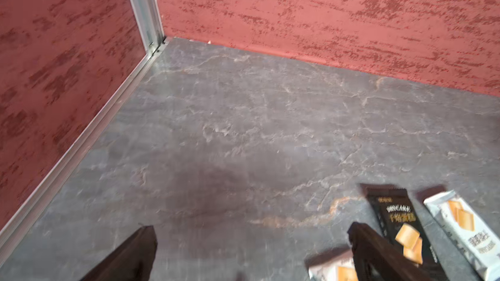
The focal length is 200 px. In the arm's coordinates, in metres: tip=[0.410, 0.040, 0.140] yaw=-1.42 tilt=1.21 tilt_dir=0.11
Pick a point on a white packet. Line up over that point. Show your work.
White packet: at (336, 280)
Going straight down, the gripper lands at: (238, 275)
Gap right in the picture ≈ 0.088 m
Gap up in the picture ≈ -0.004 m
Picture right, in the arm's axes = (cos(yaw), sin(yaw)) = (cos(-1.42), sin(-1.42)) = (0.150, -0.989)
Picture up, in the arm's axes = (-sin(yaw), cos(yaw)) = (0.989, 0.150)
Move = gap right × picture right + gap up × picture up = 0.088 × (0.150, -0.989) + (-0.004) × (0.989, 0.150) = (0.009, -0.088) m
Target = tip + move = (0.410, 0.040) + (0.009, -0.088) = (0.419, -0.048) m
Length of the move = √(0.009² + (-0.088)²) = 0.088 m
Lined up to begin with (within 0.02 m)? 0.088 ≥ 0.02, so no
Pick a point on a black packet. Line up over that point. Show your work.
Black packet: at (405, 228)
Going straight down, the gripper lands at: (238, 275)
Gap right in the picture ≈ 0.178 m
Gap up in the picture ≈ 0.039 m
Picture right, in the arm's axes = (cos(yaw), sin(yaw)) = (cos(-1.42), sin(-1.42)) = (0.150, -0.989)
Picture up, in the arm's axes = (-sin(yaw), cos(yaw)) = (0.989, 0.150)
Move = gap right × picture right + gap up × picture up = 0.178 × (0.150, -0.989) + 0.039 × (0.989, 0.150) = (0.065, -0.170) m
Target = tip + move = (0.410, 0.040) + (0.065, -0.170) = (0.475, -0.130) m
Length of the move = √(0.065² + (-0.170)²) = 0.182 m
Lined up to begin with (within 0.02 m)? 0.182 ≥ 0.02, so no
